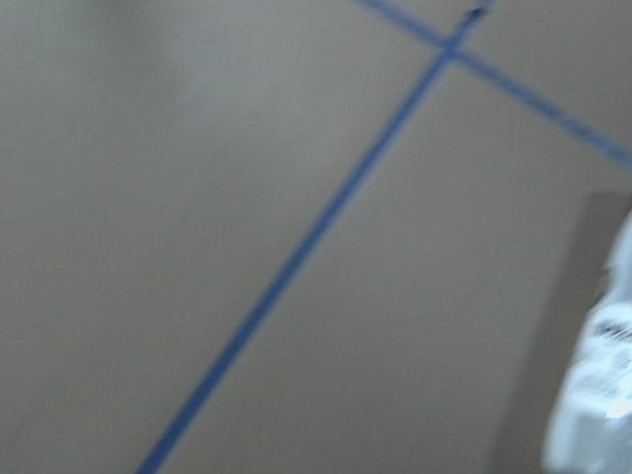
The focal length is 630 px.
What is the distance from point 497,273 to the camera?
429mm

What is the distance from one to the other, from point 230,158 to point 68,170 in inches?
4.22

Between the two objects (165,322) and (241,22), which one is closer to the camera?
(165,322)

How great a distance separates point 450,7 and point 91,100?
0.28m

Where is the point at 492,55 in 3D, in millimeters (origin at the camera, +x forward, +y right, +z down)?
(489, 136, -141)

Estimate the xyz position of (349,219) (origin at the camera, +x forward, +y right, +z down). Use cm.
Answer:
(43.7, 2.3, -1.2)

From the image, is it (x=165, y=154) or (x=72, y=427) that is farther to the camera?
(x=165, y=154)

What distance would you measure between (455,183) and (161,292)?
0.707 feet

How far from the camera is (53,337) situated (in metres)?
0.40

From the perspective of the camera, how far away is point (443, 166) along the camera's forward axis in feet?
1.49

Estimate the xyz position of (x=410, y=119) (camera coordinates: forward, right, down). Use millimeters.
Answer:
(466, 70, -86)

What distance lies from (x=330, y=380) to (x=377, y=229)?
0.11 metres

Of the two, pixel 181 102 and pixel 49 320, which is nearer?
pixel 49 320

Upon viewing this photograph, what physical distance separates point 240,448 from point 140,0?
33.1cm

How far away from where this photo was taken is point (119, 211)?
0.43 meters

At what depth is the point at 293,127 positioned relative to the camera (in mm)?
458

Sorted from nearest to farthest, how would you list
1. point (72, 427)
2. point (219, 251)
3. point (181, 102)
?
point (72, 427) < point (219, 251) < point (181, 102)

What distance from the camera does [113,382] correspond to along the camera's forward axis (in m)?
0.39

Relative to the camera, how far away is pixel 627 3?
0.52 m

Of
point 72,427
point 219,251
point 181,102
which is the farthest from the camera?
point 181,102

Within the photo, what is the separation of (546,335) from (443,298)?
0.07m

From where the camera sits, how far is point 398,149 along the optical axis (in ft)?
1.50

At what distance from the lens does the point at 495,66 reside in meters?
0.49
